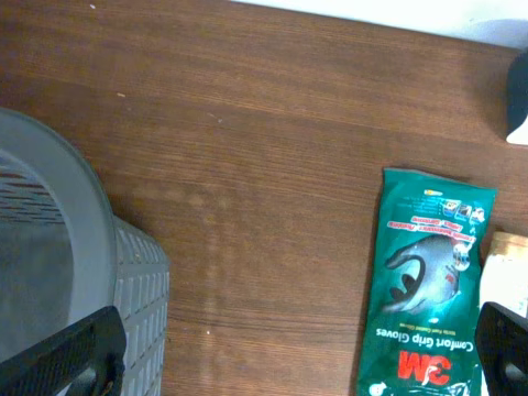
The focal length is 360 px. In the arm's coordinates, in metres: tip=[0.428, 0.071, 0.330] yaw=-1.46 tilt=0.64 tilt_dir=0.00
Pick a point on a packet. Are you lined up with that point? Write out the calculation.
Packet: at (419, 361)
Where the gripper would land, going straight down: (277, 277)
Offset right in the image ≈ 0.163 m
Offset up in the image ≈ -0.091 m
Image right, in the arm's axes = (cos(yaw), sin(yaw)) = (cos(-1.46), sin(-1.46)) = (0.111, -0.994)
Image up, in the arm's axes = (-sin(yaw), cos(yaw)) = (0.994, 0.111)
Move = offset right × image right + offset up × image up = 0.163 × (0.111, -0.994) + (-0.091) × (0.994, 0.111) = (-0.072, -0.172) m
Target = tip + move = (0.428, 0.071) + (-0.072, -0.172) = (0.356, -0.101) m
Length of the move = √((-0.072)² + (-0.172)²) = 0.186 m
Lined up (within 0.02 m)? 0.186 ≥ 0.02, so no
